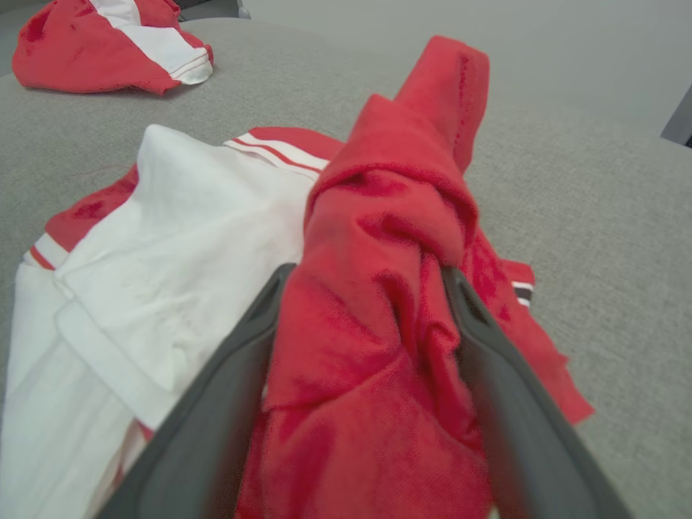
Input: I want to know how far point (120, 164) is from the camera. Report lengths in meters.
Output: It's about 0.215 m away.
Input: Say which is more distant from the camera: point (201, 33) or point (367, 304).
Output: Point (201, 33) is further.
Input: Need depth of point (403, 370) from the camera. Report lengths in meters.
Output: Roughly 0.080 m from the viewpoint.
Input: Is point (560, 117) or point (478, 419) the nearer one?
Output: Point (478, 419), by the look of it.
